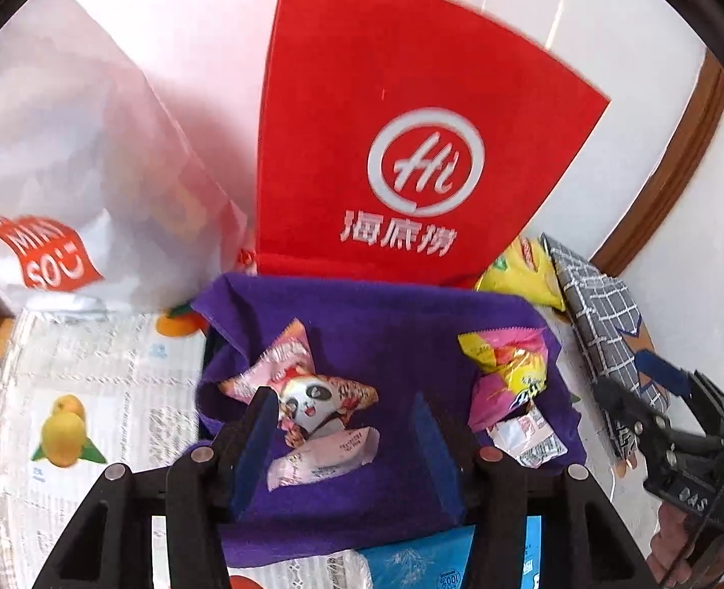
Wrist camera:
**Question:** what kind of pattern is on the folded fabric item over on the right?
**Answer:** it has a grid of light lines on a dark grey background.

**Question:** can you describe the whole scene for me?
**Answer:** several small wrapped packets sit on a purple cloth, with two black gripper jaws in front of them. behind the cloth there's a big red piece with a white logo and chinese characters, and a whitish plastic bag stands to the left. the surface underneath has a cover printed with fruit and text, and part of a hand shows at the right edge.

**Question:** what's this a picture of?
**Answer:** a gripper's dark jaws reaching over a purple cloth with a few small snack packets on it, with shopping bags around it.

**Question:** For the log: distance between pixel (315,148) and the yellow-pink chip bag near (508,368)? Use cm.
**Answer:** Approximately 22.0 cm.

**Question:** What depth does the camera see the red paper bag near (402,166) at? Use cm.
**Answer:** It's 19.9 cm away.

